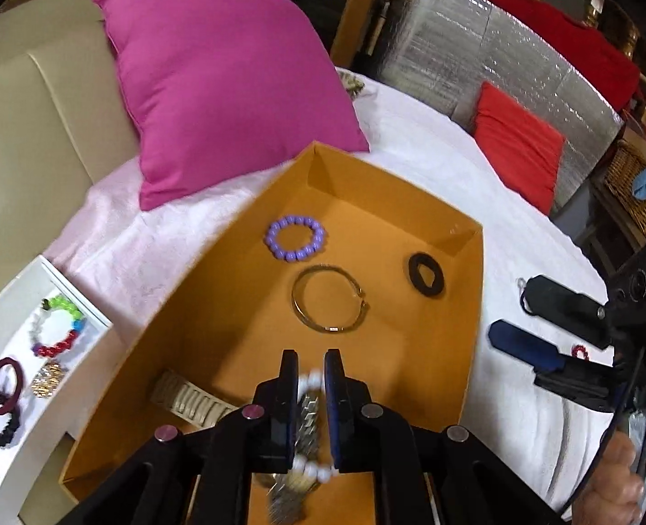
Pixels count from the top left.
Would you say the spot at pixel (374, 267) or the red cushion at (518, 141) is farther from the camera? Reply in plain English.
The red cushion at (518, 141).
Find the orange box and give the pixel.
(468, 338)
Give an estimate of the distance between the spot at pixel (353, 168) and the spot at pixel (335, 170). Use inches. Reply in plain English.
Around 0.8 inches, point to point.
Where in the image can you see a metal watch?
(304, 429)
